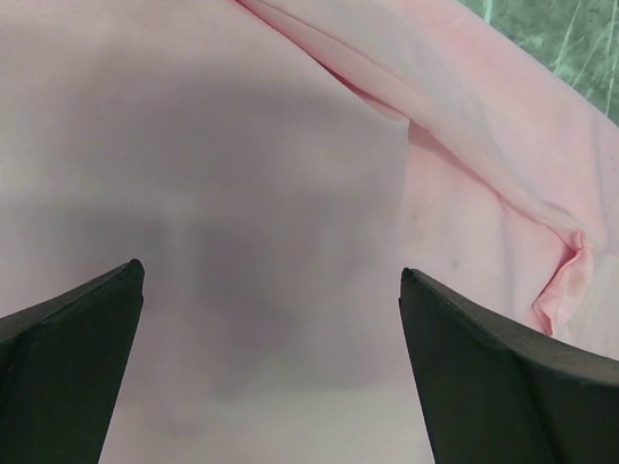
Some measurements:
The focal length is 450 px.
* **the surface at 151,49 camera distance:** 16.5 cm
* **the surface at 392,344 camera distance:** 25.1 cm
* **the surface at 523,147 camera distance:** 26.0 cm
* **the surface at 229,388 camera distance:** 21.3 cm
* **the surface at 180,53 camera distance:** 16.9 cm
